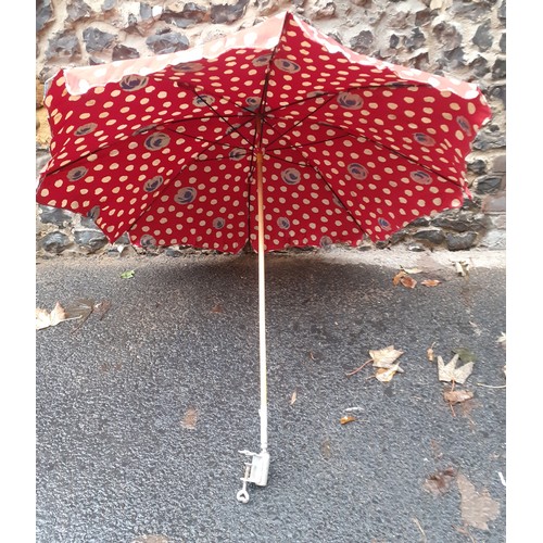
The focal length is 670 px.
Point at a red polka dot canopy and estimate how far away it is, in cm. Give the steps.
Position in the image: (259, 137)
Endpoints: (50, 147), (474, 137)
Span in the image = √((474 − 50)² + (147 − 137)²) = 424 px
Real span ≈ 106.0 cm
Depth = focal length × real span ÷ span in the image = 670 × 106.0 ÷ 424 = 167.5 cm
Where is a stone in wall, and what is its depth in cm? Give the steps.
Position in the image: (167, 42)
Endpoints: (146, 42), (188, 41)
Span in the image = √((188 − 146)² + (42 − 41)²) = 42 px
Real span ≈ 14.0 cm
Depth = focal length × real span ÷ span in the image = 670 × 14.0 ÷ 42 = 223.3 cm
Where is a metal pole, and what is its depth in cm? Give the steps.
Position in the image: (261, 305)
Endpoints: (259, 149), (265, 451)
Span in the image = √((265 − 259)² + (451 − 149)²) = 302 px
Real span ≈ 71.0 cm
Depth = focal length × real span ÷ span in the image = 670 × 71.0 ÷ 302 = 157.5 cm
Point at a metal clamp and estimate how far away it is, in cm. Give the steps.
Position in the image: (254, 472)
Endpoints: (242, 502), (263, 450)
Span in the image = √((263 − 242)² + (502 − 450)²) = 56 px
Real span ≈ 12.5 cm
Depth = focal length × real span ÷ span in the image = 670 × 12.5 ÷ 56 = 149.6 cm
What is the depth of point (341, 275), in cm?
217.5
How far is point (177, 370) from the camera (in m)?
1.79
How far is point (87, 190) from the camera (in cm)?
168.0
